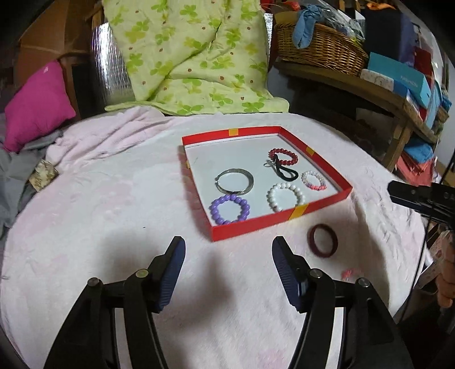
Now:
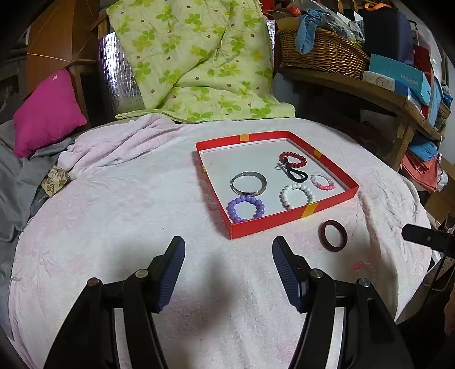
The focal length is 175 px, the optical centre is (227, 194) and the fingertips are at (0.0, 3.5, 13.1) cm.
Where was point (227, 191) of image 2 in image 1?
[211, 189]
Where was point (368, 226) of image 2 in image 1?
[361, 231]
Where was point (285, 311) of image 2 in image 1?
[267, 321]
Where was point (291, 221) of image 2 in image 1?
[278, 224]
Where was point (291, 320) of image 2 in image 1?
[274, 331]
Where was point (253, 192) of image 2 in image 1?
[239, 191]
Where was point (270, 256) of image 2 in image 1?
[254, 261]
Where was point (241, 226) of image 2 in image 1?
[223, 228]
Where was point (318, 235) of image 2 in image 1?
[306, 239]
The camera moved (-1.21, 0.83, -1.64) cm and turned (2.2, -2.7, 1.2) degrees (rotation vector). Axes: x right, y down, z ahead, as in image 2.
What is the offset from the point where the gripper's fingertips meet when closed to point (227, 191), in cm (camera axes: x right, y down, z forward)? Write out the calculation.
In image 1: (211, 189)
Lens distortion: small
Without the rotation = (211, 189) rotated by (-2.2, 2.7, -1.2) degrees = (219, 196)
Parallax in x = 219 - 227 = -8 px, too small to triangulate
Depth ~ 30.0 cm
Right of the camera = (x - centre x) * depth / focal length = (227 - 227) * 30.0 / 175 = 0.0 cm
Down from the camera = (y - centre y) * depth / focal length = (191 - 194) * 30.0 / 175 = -0.5 cm
From the fingertips = (right, down, depth) - fingertips = (0.0, -0.5, 30.0) - (0.0, 3.5, 13.1) = (0.0, -4.0, 16.9) cm
If I closed now, would that point be between the fingertips? no
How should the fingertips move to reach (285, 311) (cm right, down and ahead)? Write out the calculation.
In image 1: (267, 321)
Lens distortion: too large to triangulate
Depth ~ 15.4 cm
Right of the camera ~ 6.4 cm
Down from the camera ~ 12.9 cm
From the fingertips = (right, down, depth) - fingertips = (6.4, 12.9, 15.4) - (0.0, 3.5, 13.1) = (6.4, 9.4, 2.3) cm
If I closed now, would that point be between the fingertips? no
